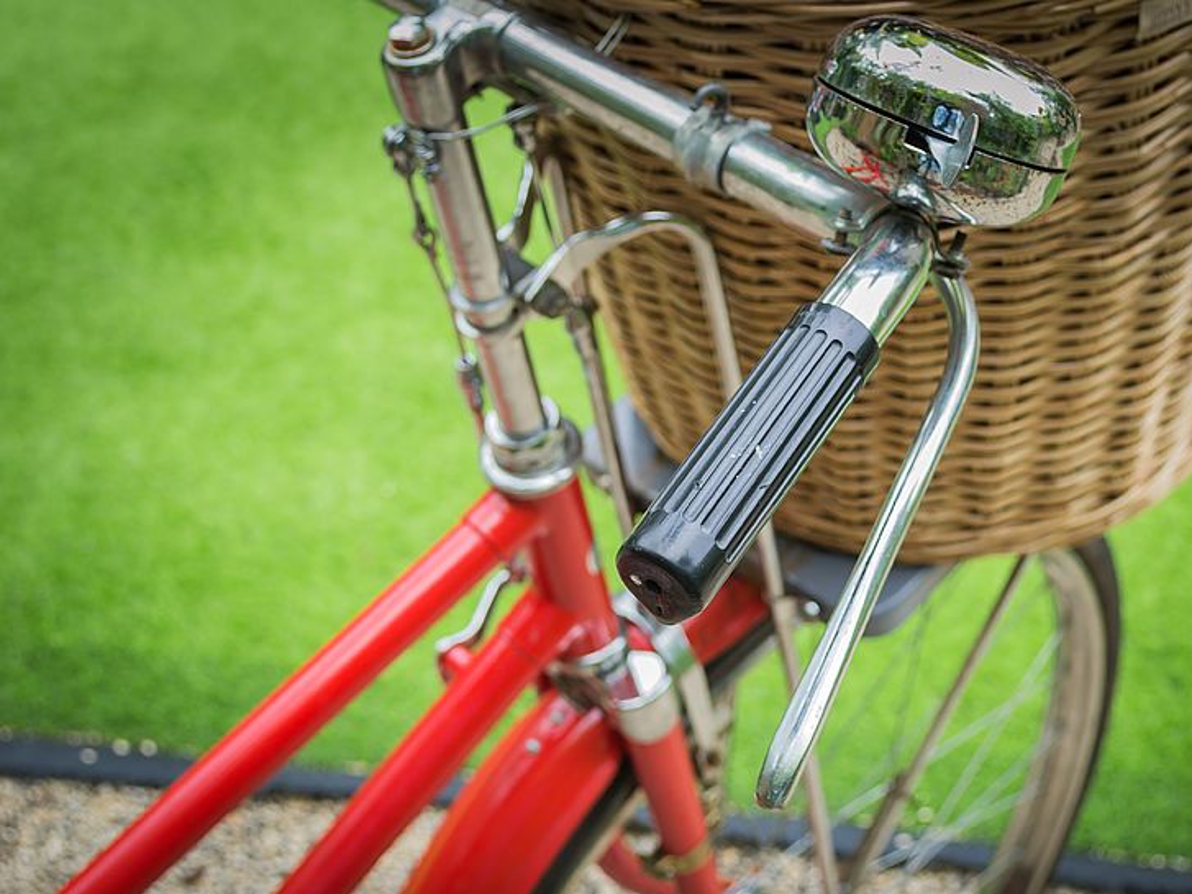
How long is the chrome bicycle bell?
A: 69 millimetres B: 33 millimetres
A

